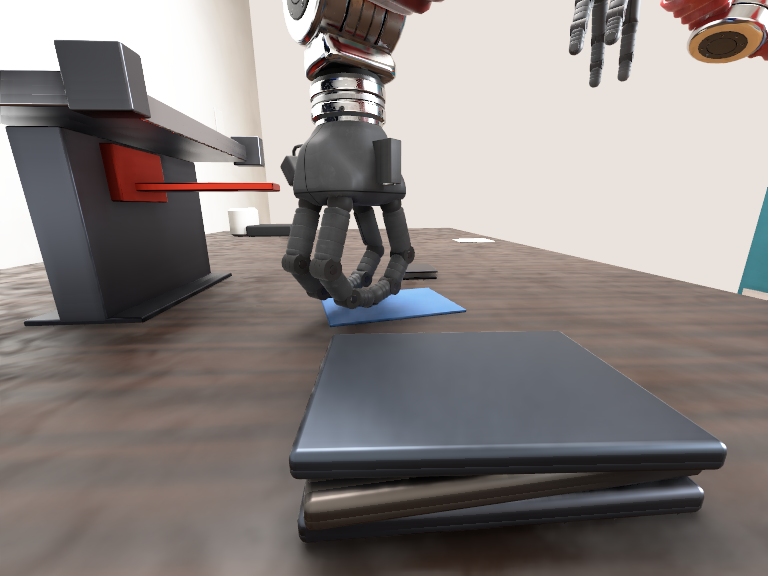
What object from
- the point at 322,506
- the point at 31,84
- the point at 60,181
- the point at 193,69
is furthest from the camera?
the point at 193,69

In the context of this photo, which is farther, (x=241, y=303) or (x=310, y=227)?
(x=241, y=303)

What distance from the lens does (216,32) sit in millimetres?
1581

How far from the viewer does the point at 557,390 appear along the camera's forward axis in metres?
0.12

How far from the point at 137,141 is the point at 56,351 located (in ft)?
0.71

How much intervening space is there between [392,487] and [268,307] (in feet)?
0.86

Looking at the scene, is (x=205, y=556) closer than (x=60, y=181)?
Yes

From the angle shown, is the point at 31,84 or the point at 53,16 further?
the point at 53,16

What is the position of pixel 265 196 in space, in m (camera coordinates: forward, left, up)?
(2.323, 0.882, 0.681)

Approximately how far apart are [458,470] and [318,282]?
0.20m

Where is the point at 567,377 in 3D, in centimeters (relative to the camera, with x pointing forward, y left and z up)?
(12.7, -7.5, -3.6)

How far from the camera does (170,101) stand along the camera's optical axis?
1.18 meters

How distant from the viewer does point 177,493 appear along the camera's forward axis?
0.364 feet

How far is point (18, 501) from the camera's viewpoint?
108mm

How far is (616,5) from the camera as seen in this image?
355 millimetres

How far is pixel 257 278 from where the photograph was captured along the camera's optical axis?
45.0 cm

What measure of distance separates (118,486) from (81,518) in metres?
0.01

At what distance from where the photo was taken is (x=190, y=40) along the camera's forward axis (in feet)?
4.37

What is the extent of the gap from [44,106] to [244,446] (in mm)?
264

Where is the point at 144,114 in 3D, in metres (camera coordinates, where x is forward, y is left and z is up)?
(0.215, 0.165, 0.119)

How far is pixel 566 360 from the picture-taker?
14.1 cm

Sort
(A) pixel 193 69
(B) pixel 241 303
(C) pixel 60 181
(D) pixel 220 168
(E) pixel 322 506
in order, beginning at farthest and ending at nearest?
1. (D) pixel 220 168
2. (A) pixel 193 69
3. (B) pixel 241 303
4. (C) pixel 60 181
5. (E) pixel 322 506

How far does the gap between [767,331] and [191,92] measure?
178.3 centimetres
